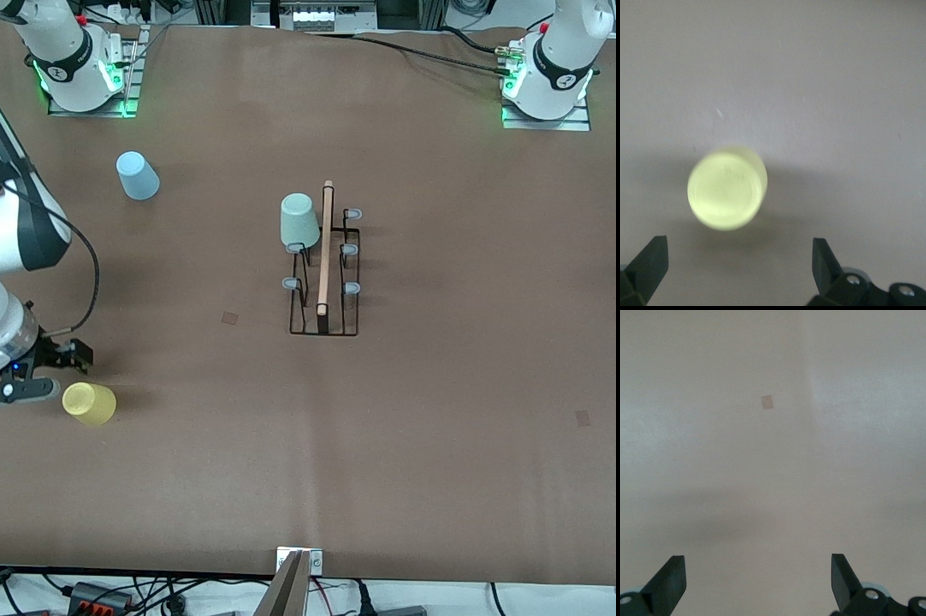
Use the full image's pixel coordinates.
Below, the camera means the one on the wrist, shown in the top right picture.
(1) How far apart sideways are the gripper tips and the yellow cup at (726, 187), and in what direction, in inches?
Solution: 0.5 in left.
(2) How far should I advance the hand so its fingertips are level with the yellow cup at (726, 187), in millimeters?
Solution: 21 mm.
